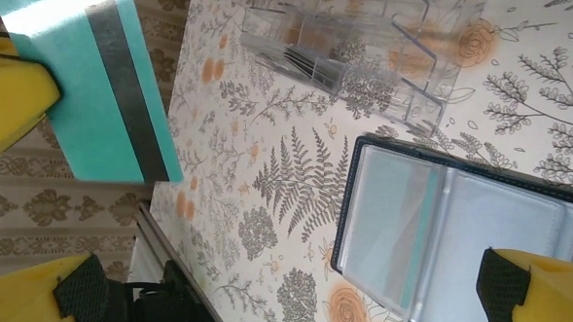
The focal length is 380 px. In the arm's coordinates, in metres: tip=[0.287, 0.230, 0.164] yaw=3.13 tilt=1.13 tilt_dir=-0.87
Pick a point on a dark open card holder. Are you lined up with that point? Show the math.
Dark open card holder: pixel (461, 232)
Spot straight below the gripper: (553, 254)
Gap right in the picture ≈ -0.039 m
Gap up in the picture ≈ 0.013 m
Picture right, in the arm's axes = (cos(yaw), sin(yaw)) = (cos(3.13), sin(3.13)) = (-1.000, 0.012)
Picture up, in the arm's axes = (-sin(yaw), cos(yaw)) = (-0.012, -1.000)
Move = gap right · picture right + gap up · picture up = -0.039 · (-1.000, 0.012) + 0.013 · (-0.012, -1.000) = (0.039, -0.013) m
Target = tip + move = (0.287, 0.230) + (0.039, -0.013) = (0.326, 0.217) m
Length of the move = √(0.039² + (-0.013)²) = 0.041 m
Lined up (within 0.02 m)? 0.041 ≥ 0.02, so no
